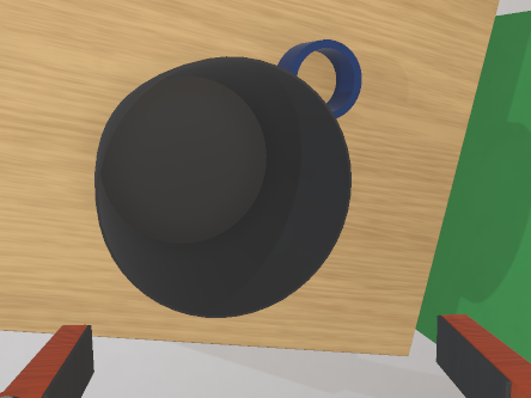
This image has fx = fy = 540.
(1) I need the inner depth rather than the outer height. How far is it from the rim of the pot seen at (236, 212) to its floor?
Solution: 19.4 cm
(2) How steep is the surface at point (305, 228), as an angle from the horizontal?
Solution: 87°
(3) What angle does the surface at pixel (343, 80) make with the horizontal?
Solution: 90°
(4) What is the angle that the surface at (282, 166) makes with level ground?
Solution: 86°
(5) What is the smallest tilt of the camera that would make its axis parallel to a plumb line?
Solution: 23°
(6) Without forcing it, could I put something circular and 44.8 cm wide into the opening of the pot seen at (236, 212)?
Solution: no
